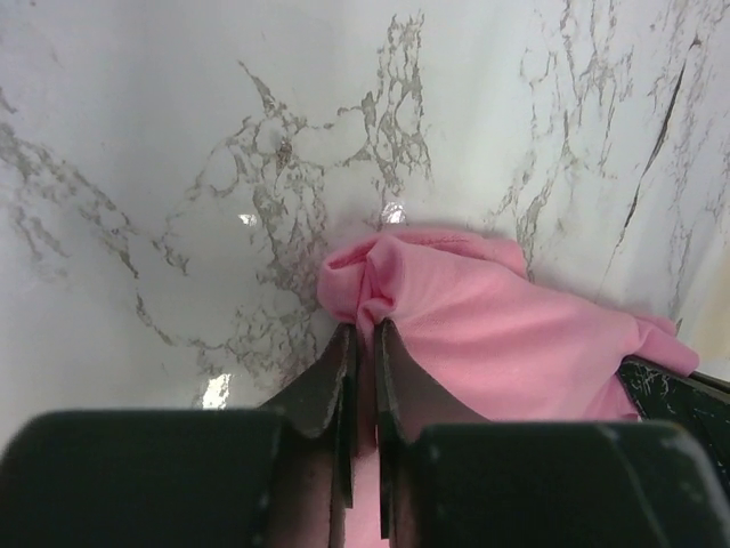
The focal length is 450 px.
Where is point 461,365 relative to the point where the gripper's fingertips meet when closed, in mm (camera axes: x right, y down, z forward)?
(36, 16, 21)

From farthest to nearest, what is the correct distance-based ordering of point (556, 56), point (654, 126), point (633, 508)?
point (654, 126), point (556, 56), point (633, 508)

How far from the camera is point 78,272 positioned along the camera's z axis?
107mm

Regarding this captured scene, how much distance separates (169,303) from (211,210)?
0.091ft

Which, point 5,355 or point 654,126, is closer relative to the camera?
point 5,355

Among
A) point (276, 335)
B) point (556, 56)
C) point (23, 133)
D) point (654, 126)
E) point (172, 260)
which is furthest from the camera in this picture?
point (654, 126)

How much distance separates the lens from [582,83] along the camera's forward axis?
0.573 ft

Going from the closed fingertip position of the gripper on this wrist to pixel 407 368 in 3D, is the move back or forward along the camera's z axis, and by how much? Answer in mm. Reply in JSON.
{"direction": "back", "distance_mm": 49}

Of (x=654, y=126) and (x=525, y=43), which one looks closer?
(x=525, y=43)

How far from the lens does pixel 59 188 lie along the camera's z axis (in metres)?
0.100

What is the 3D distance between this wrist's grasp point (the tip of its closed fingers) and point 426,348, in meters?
0.024

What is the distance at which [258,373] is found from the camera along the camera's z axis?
142mm

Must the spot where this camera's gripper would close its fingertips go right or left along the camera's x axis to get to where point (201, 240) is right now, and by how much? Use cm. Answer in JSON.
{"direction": "left", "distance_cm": 4.4}

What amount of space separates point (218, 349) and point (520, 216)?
0.126 m

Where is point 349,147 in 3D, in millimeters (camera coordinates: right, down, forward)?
(-6, -38, 133)

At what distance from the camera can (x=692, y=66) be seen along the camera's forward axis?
0.687 ft

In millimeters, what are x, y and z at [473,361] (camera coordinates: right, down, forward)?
(40, 33, 173)

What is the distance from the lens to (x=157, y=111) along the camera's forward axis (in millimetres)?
105

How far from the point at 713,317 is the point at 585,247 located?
194 millimetres

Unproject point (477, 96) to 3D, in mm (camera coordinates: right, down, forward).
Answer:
(36, -61, 151)

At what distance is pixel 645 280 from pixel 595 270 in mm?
53

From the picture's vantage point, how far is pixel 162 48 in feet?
0.331

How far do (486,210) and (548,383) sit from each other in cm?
9.0

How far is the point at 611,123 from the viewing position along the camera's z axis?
192 millimetres

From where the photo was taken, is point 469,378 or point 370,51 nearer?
point 370,51

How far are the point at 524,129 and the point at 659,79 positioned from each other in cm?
8.7

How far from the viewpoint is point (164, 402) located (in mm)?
129
